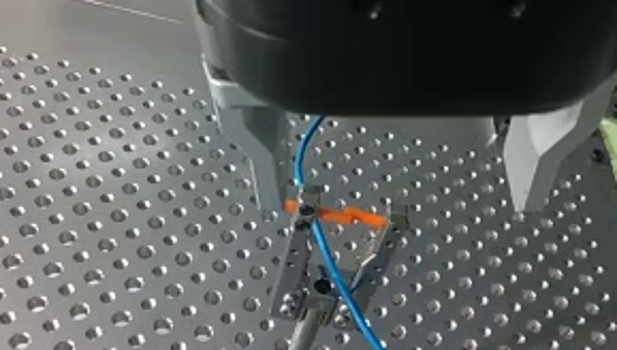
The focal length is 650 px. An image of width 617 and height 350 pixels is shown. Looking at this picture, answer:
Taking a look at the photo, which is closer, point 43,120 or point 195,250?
point 195,250

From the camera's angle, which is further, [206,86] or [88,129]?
[206,86]

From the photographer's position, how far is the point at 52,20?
1.512ft

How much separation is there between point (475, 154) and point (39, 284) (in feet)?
0.94

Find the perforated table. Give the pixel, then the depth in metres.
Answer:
(52, 205), 0.362 metres

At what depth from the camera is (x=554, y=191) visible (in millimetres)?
441

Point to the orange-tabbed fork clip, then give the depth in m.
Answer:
(297, 272), 0.206 m

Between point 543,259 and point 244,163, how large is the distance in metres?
0.20

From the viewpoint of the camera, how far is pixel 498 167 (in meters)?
0.45

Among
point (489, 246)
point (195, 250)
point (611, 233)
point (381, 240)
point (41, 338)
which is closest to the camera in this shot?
point (381, 240)

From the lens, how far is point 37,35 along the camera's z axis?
0.45 metres

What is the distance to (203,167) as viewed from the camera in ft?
1.31

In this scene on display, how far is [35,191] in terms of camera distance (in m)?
0.37

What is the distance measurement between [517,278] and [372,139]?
0.13 metres

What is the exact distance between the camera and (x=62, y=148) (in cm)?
39.0

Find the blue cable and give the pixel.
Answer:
[336, 276]

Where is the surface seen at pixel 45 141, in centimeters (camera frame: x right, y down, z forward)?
(-15.2, -1.9, 39.0)

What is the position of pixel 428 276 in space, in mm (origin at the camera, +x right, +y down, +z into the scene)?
(70, 60, 379)

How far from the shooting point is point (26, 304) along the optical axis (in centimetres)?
32.4

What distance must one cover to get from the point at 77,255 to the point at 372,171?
18.2 cm
